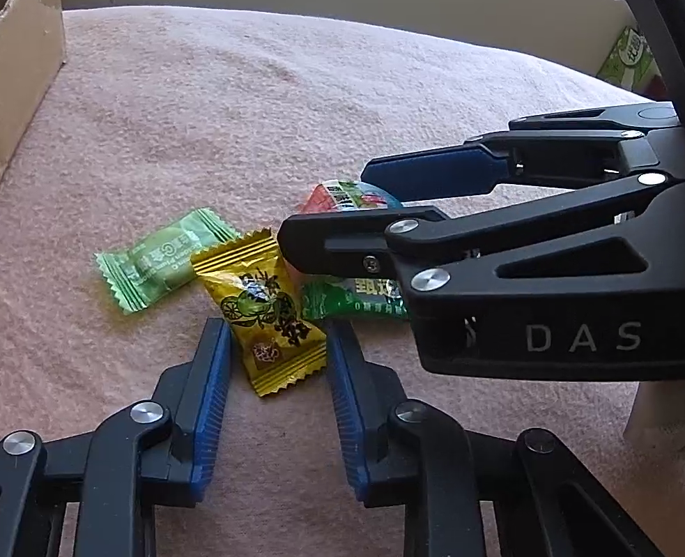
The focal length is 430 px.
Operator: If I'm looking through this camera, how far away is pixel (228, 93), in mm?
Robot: 183
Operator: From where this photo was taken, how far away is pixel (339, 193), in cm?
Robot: 14.5
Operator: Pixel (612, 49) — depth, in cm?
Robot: 76.3
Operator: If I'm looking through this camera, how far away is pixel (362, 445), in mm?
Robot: 76
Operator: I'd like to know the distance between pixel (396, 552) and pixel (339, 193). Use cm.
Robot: 11.5
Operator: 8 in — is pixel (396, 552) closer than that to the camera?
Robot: yes
